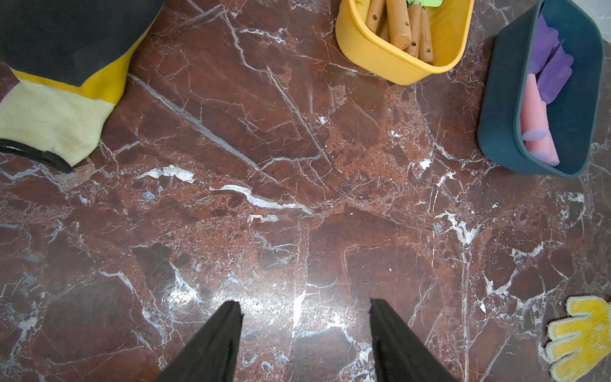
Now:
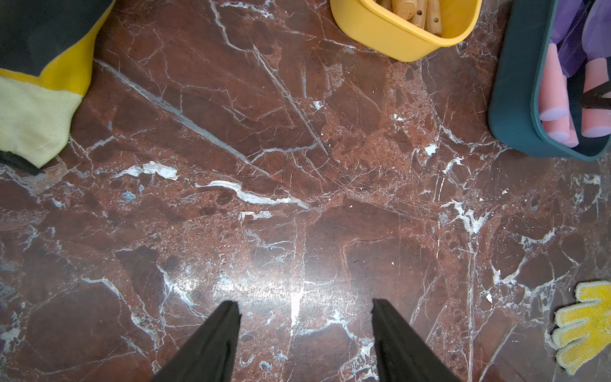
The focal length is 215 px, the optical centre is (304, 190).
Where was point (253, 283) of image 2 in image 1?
[258, 283]
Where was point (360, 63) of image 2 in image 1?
[361, 85]
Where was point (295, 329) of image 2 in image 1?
[296, 331]
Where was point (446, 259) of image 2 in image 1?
[441, 268]
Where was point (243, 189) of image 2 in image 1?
[253, 194]
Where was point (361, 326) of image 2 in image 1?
[360, 331]
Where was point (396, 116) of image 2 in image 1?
[393, 133]
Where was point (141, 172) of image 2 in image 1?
[161, 174]
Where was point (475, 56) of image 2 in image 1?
[464, 82]
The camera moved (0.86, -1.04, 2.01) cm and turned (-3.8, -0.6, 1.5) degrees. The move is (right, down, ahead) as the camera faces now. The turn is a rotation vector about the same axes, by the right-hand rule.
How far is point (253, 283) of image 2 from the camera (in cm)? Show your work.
Same point in image 1: (258, 283)
Lens distortion: small
With the camera's turn undone = (258, 283) rotated by (3.8, 0.6, -1.5) degrees = (264, 267)
Disparity in y = 267 − 283 = -16 px
Pixels from centre = 267 − 190 = 77 px
Depth = (focal length × move down − pixels from centre × move ahead) / disparity = (215 × (-1.04) − 77 × 2.01) / (-16) = (-223.6 − 154.77) / (-16) = -378.37 / (-16) = 23.6 cm
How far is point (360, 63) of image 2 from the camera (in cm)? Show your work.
Same point in image 1: (361, 85)
Lens distortion: small, but non-square pixels can throw off triangulation
Estimated depth ≈ 26.8 cm
